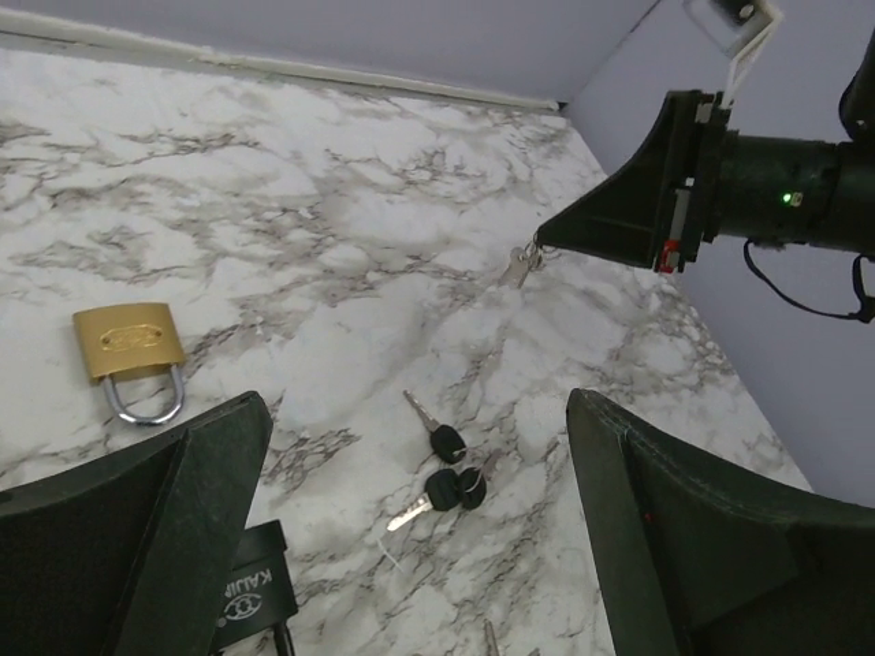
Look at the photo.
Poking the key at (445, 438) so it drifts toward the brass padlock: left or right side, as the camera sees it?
Right.
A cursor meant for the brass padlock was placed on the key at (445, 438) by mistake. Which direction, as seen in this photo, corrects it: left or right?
Left.
